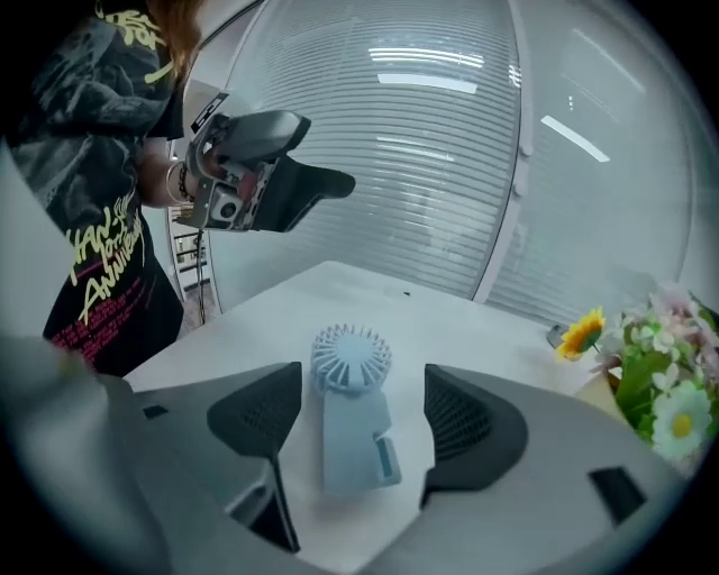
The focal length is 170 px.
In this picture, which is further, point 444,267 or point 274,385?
point 444,267

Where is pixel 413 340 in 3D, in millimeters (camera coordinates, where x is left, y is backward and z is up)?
(-73, -213, -77)

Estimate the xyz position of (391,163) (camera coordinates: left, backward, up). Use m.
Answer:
(-0.076, -0.349, 0.284)

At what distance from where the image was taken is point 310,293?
0.889ft

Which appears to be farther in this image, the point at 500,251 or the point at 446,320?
the point at 500,251

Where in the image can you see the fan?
[353, 417]

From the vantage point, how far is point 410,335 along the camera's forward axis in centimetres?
22.3

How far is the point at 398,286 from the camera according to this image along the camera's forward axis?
0.360 m

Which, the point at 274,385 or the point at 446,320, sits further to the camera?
the point at 446,320

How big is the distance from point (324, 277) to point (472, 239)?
35.2 centimetres

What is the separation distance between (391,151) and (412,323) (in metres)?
0.387

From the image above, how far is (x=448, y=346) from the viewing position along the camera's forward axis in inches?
8.34

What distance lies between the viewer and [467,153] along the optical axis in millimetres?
285

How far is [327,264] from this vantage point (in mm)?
407

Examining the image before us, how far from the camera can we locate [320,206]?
0.440 meters

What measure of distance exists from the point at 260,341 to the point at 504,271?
48.5 centimetres

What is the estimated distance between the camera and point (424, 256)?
0.403 m

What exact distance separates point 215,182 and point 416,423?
29.0cm
